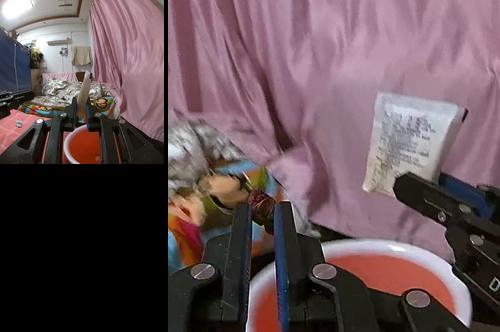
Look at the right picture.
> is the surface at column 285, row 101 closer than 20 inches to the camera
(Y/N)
N
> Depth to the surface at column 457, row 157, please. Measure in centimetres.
roughly 55.0 centimetres
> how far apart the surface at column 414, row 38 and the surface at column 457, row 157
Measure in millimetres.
roughly 250 millimetres
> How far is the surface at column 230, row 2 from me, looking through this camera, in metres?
roughly 1.161 metres
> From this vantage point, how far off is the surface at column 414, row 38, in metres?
roughly 0.582 metres
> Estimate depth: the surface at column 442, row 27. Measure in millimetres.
roughly 549 millimetres
